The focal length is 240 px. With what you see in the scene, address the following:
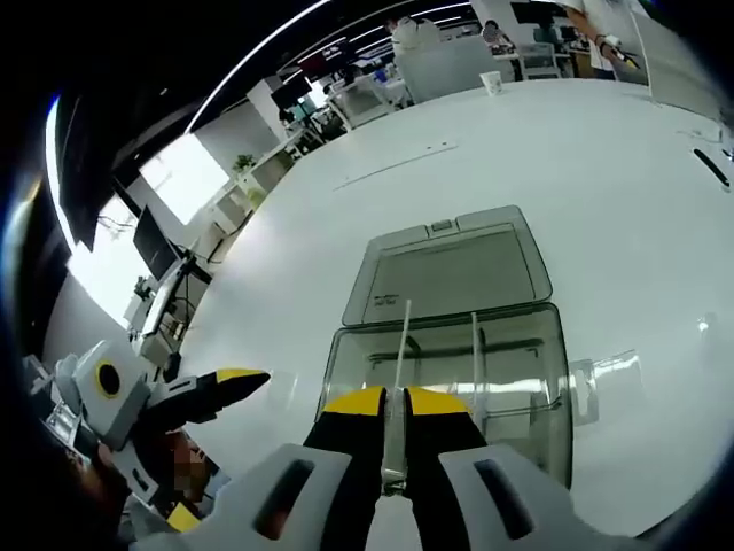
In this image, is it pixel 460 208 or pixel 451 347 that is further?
pixel 460 208

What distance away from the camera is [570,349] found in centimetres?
13.4

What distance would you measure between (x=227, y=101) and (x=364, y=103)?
483.7 cm

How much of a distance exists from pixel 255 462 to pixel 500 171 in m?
0.490

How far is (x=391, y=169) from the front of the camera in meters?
0.453

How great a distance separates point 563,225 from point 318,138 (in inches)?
170.43

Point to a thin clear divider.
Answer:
(401, 338)

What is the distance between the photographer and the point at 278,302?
0.344 meters

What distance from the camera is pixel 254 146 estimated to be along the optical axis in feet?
14.960

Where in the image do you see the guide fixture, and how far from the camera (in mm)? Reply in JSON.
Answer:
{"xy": [459, 373], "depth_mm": 168}

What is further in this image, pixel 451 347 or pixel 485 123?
pixel 485 123

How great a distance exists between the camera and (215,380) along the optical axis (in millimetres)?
152

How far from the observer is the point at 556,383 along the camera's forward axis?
0.413 feet

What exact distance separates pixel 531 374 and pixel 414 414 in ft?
0.362

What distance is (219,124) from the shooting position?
3744 mm

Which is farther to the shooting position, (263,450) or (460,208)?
(460,208)

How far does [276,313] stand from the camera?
32.7 cm

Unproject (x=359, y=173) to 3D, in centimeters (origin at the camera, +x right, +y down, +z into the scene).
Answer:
(-5.9, -23.7, 51.6)

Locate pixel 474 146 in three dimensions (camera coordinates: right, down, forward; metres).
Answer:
(0.162, -0.239, 0.374)

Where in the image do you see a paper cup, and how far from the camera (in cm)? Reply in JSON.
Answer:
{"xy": [492, 83], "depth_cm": 52.3}

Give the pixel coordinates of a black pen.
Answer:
(711, 165)
